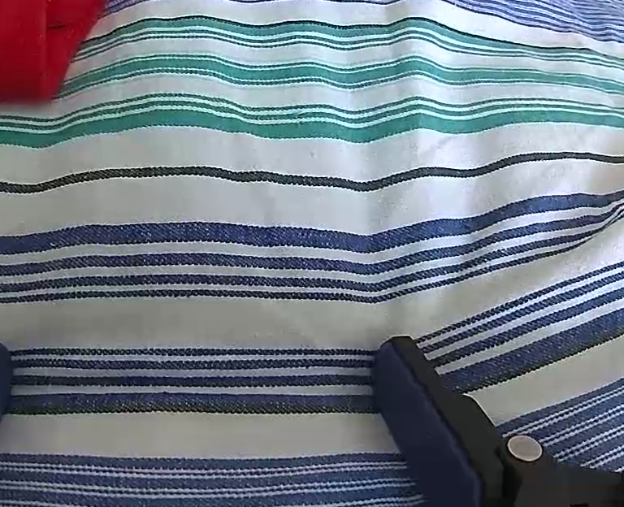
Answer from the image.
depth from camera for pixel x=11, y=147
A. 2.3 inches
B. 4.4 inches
B
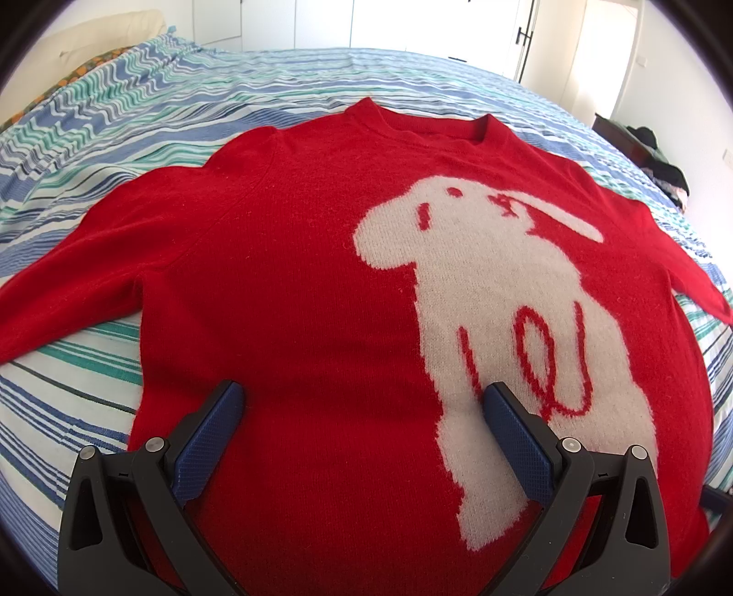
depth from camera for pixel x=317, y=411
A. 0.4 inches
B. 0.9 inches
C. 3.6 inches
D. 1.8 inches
C
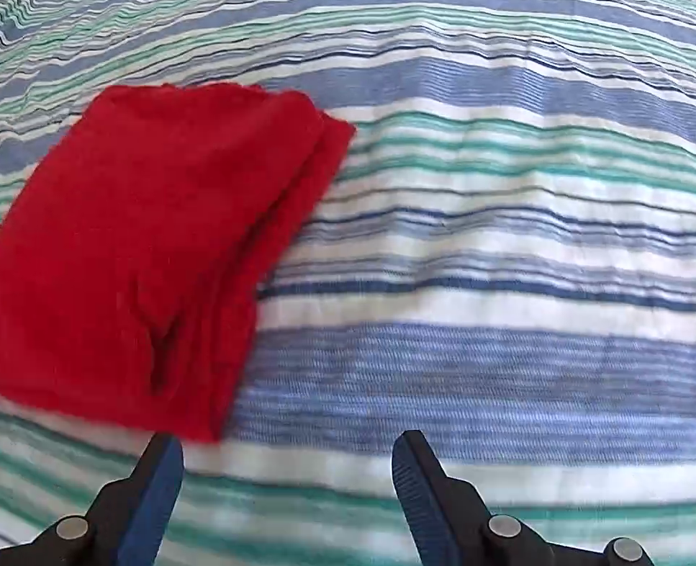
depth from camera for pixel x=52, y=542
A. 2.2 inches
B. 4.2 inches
A
